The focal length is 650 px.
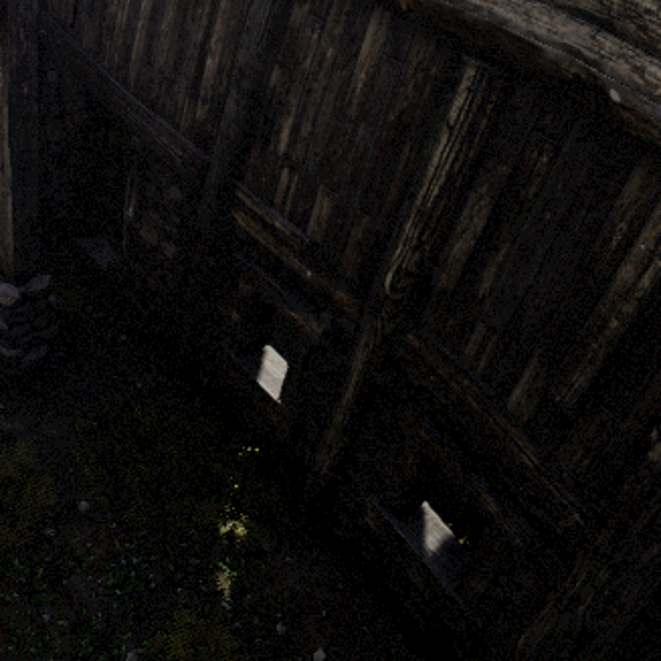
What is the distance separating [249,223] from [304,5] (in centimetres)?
211

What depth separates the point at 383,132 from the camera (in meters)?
5.18

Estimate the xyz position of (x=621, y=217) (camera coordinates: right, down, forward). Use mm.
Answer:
(1790, -715, 4066)

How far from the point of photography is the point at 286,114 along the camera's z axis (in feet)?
19.2

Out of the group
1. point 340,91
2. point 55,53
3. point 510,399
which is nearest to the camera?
point 510,399

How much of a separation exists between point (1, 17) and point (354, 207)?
131 inches

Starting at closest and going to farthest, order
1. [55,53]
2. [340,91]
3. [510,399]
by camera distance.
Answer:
[510,399]
[340,91]
[55,53]

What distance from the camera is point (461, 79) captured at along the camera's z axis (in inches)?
176

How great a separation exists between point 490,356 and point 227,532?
127 inches

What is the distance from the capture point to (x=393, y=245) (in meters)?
5.24

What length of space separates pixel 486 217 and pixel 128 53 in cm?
522

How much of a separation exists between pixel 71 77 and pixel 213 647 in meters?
7.36

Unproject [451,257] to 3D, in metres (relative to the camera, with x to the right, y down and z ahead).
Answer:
(0.90, -0.57, 4.92)

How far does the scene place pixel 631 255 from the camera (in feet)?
13.2

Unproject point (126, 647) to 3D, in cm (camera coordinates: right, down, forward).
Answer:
(-167, 255, 531)

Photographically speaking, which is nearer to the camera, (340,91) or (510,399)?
(510,399)

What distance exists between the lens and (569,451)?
4.68 m

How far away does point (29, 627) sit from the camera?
5.28m

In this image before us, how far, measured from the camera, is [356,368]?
19.2 ft

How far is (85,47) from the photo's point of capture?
8.16 m

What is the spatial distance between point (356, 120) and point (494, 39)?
1389mm
